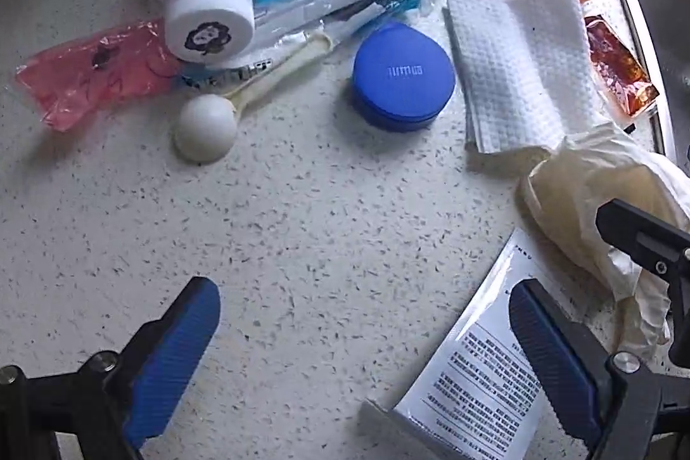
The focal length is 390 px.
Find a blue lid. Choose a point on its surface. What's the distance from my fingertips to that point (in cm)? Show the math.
Where the fingertips would meet: pixel (360, 276), depth ≈ 13.1 cm
Blue lid: pixel (403, 76), depth ≈ 15.5 cm
Ahead = object depth − fingertip depth = 15.5 − 13.1 = 2.4 cm
Right of the fingertips ≈ 1.8 cm
Down from the fingertips ≈ -7.5 cm
Total distance = √(ahead² + right² + down²) = √(2.4² + 1.8² + (-7.5)²) = 8.1 cm
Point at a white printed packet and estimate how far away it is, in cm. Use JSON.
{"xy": [483, 381], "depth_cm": 12.4}
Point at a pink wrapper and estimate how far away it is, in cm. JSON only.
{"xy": [96, 73], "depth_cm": 14.1}
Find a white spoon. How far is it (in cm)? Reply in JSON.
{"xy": [204, 134], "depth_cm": 14.8}
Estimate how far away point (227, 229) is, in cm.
14.9
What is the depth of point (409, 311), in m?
0.15
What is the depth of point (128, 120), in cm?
15.5
